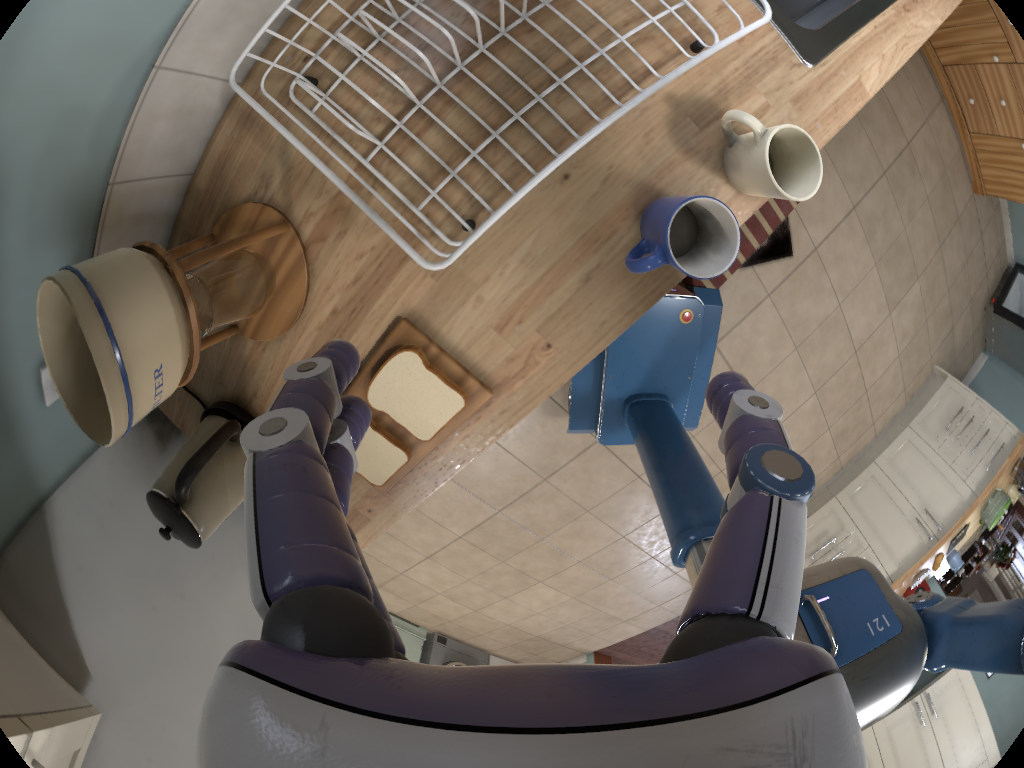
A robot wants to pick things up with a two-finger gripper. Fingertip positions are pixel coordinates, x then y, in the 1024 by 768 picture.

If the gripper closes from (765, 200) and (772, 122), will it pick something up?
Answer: Yes

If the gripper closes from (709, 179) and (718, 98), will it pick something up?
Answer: No

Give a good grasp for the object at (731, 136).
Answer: [[763, 199], [771, 121]]

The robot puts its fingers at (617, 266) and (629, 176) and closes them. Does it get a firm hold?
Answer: No

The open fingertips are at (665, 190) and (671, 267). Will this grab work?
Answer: Yes

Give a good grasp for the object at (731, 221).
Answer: [[677, 277], [680, 188]]

